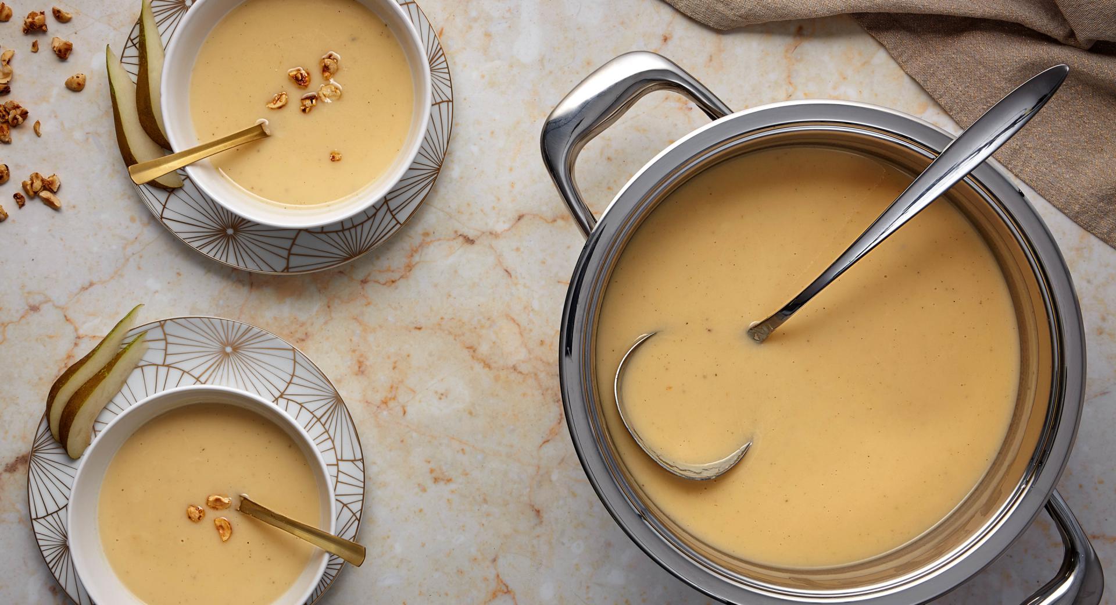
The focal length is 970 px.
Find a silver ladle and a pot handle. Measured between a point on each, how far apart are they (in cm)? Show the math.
Silver ladle: pixel (880, 229), depth ≈ 41.5 cm
Pot handle: pixel (606, 110), depth ≈ 44.5 cm
Offset in the image plane ≈ 12.9 cm
Depth offset = 44.5 − 41.5 = 3.0 cm
Distance = √(offset in the image plane² + depth offset²) = √(12.9² + 3.0²) = 13.2 cm
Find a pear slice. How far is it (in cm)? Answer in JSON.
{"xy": [131, 122], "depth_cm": 52.3}
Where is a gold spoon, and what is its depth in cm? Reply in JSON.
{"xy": [195, 153], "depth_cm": 50.0}
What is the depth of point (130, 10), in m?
0.538
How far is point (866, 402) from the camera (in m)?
0.456
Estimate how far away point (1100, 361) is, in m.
0.536
